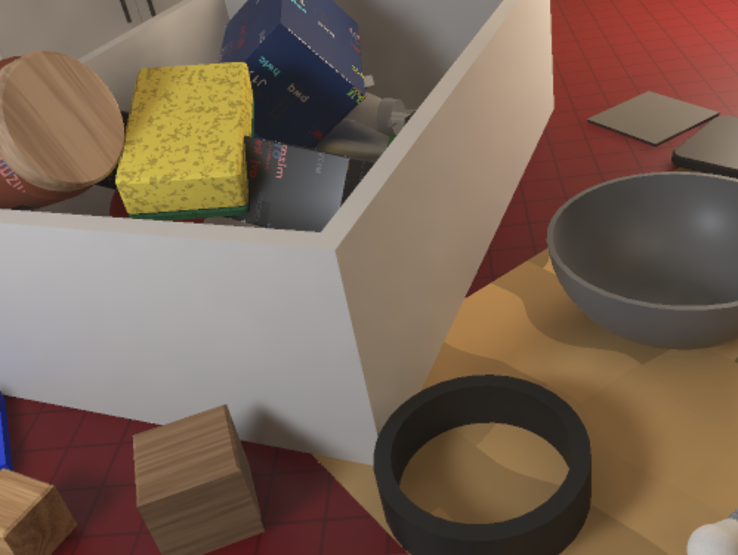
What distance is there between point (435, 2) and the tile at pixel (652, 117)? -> In the real scene, point (435, 2) and the tile at pixel (652, 117) are separated by 196 mm, point to point.
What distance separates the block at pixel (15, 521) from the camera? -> The block at pixel (15, 521) is at a depth of 331 mm.
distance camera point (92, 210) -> Point (92, 210) is at a depth of 573 mm.
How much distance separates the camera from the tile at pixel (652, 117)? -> The distance between the lens and the tile at pixel (652, 117) is 599 mm.
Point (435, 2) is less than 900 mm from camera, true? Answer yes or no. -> Yes
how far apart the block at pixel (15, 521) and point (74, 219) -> The vector from the block at pixel (15, 521) to point (74, 219) has a length of 130 mm.
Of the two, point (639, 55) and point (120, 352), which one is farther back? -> Of point (639, 55) and point (120, 352), the one with the larger depth is point (639, 55).
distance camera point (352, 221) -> The camera depth at point (352, 221) is 306 mm.
